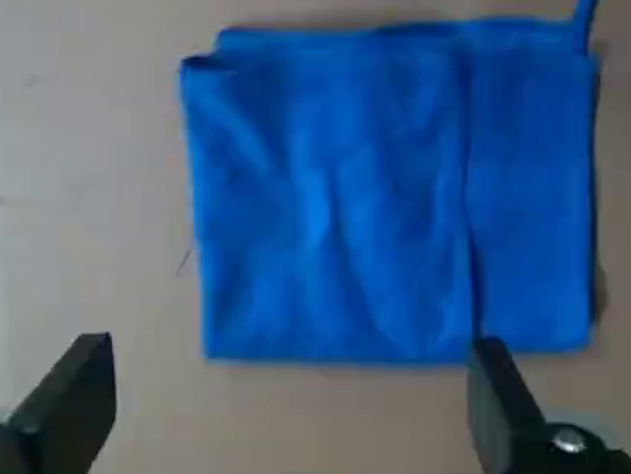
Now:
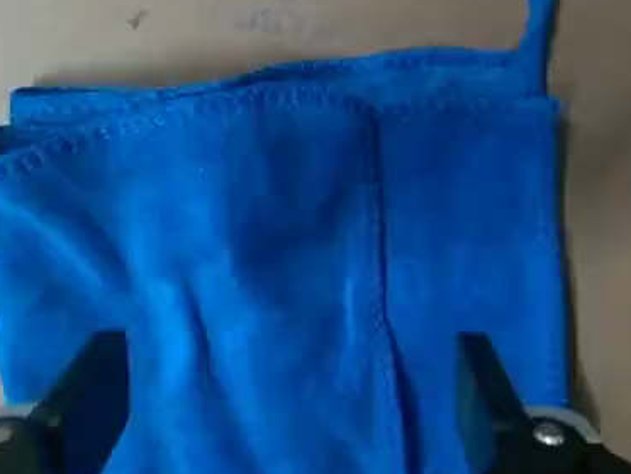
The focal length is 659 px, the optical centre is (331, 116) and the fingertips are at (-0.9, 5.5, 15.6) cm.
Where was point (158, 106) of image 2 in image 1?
[321, 48]
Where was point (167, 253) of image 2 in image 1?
[317, 152]
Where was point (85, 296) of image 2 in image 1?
[259, 175]
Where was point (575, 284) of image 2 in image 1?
[599, 186]
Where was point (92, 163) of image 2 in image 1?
[273, 84]
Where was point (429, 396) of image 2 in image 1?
[492, 266]
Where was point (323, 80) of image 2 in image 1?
[433, 38]
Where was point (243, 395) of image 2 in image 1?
[361, 254]
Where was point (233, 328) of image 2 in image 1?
[358, 207]
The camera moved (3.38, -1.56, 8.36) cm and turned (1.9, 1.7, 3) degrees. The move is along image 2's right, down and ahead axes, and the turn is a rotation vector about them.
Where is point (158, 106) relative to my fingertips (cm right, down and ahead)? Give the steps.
Same point in image 1: (321, 48)
Lens distortion: small
Corrected for the turn = (321, 48) rotated by (-1.9, -1.7, -3) degrees = (299, 71)
Shift in x = 299 - 158 = 141 px
Pixels from centre = 299 - 331 = -32 px
Depth = (focal length * move right - pixels from centre * move ahead) / shift = (659 * 3.38 - (-32) * 8.36) / 141 = (2227.42 - (-267.52)) / 141 = 2494.94 / 141 = 17.7 cm
Right of the camera = (x - centre x) * depth / focal length = (158 - 331) * 17.7 / 659 = -4.6 cm
Down from the camera = (y - centre y) * depth / focal length = (106 - 116) * 17.7 / 659 = -0.3 cm
Offset = (right, down, depth) - fingertips = (-4.6, -0.3, 17.7) - (-0.9, 5.5, 15.6) = (-3.7, -5.8, 2.1) cm
Between the fingers? no
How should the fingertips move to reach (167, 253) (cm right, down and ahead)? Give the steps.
Same point in image 1: (317, 152)
Lens distortion: small
Corrected for the turn = (317, 152) rotated by (-1.9, -1.7, -3) degrees = (300, 175)
Shift in x = 300 - 167 = 133 px
Pixels from centre = 300 - 331 = -31 px
Depth = (focal length * move right - pixels from centre * move ahead) / shift = (659 * 3.38 - (-31) * 8.36) / 133 = (2227.42 - (-259.16)) / 133 = 2486.58 / 133 = 18.7 cm
Right of the camera = (x - centre x) * depth / focal length = (167 - 331) * 18.7 / 659 = -4.7 cm
Down from the camera = (y - centre y) * depth / focal length = (253 - 116) * 18.7 / 659 = 3.9 cm
Offset = (right, down, depth) - fingertips = (-4.7, 3.9, 18.7) - (-0.9, 5.5, 15.6) = (-3.8, -1.6, 3.1) cm
Between the fingers? no
